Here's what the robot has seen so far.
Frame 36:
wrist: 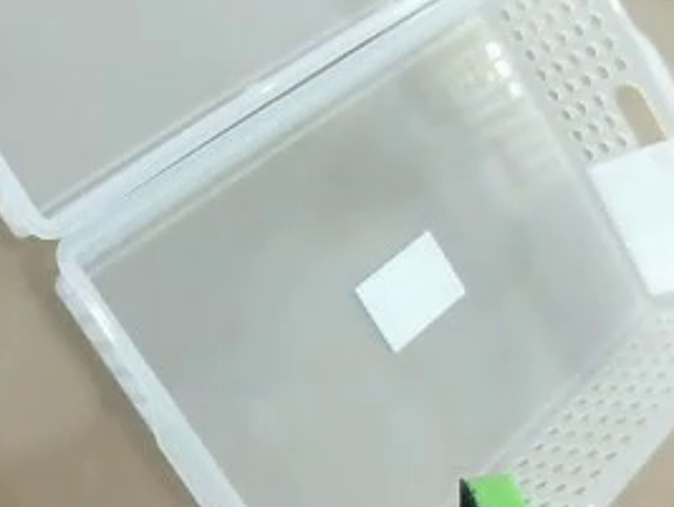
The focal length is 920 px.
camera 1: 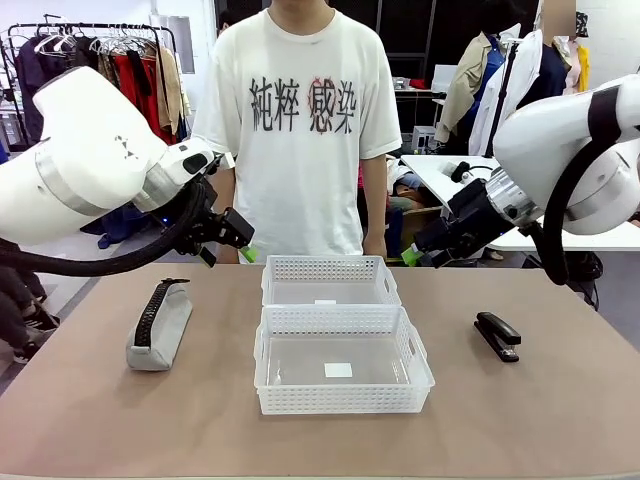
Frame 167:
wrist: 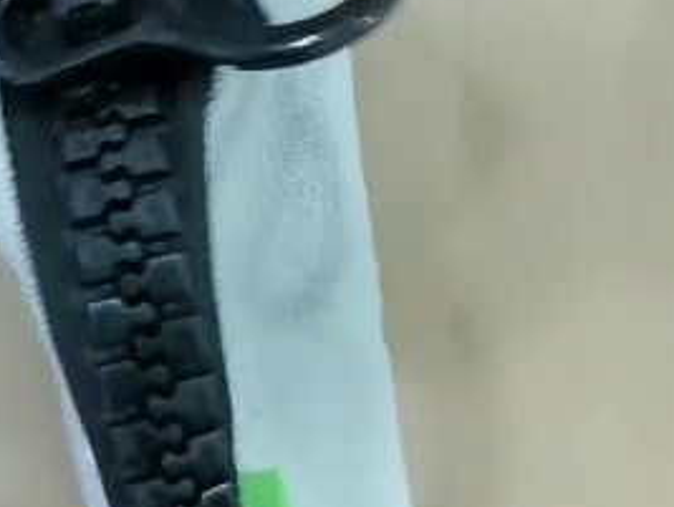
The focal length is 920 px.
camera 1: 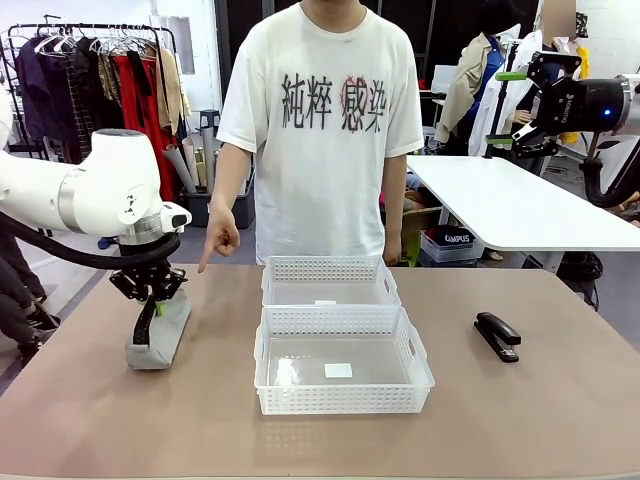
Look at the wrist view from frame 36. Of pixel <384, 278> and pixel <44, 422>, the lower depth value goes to pixel <44, 422>.
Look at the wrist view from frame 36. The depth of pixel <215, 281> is 37.5 cm.
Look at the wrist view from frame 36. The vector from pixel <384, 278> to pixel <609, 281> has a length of 14.2 cm.
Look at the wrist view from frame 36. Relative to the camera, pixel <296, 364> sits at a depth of 38.7 cm.
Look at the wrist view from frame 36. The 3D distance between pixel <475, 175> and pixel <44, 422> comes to 23.5 cm.
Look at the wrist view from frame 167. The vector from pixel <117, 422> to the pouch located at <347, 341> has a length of 11.1 cm.
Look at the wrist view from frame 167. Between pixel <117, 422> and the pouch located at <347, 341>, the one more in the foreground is pixel <117, 422>.
